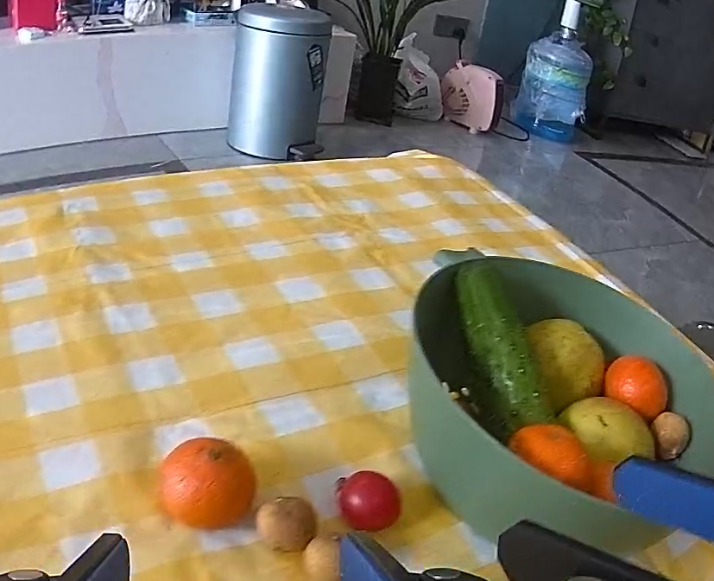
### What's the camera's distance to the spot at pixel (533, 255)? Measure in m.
0.603

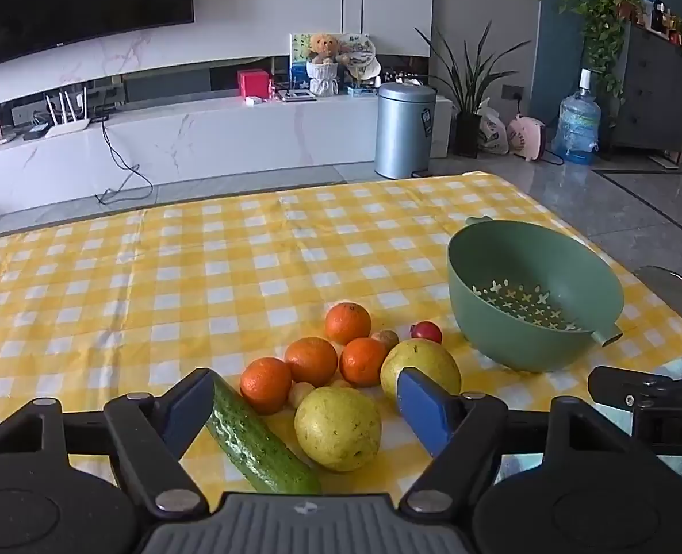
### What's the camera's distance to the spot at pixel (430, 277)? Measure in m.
0.528

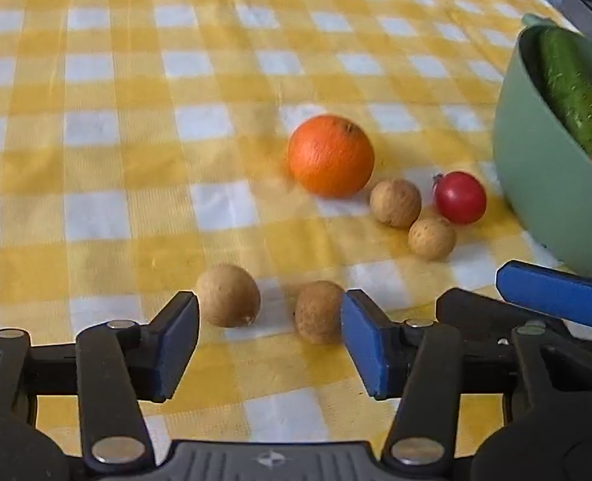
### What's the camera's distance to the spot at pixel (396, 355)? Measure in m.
0.110

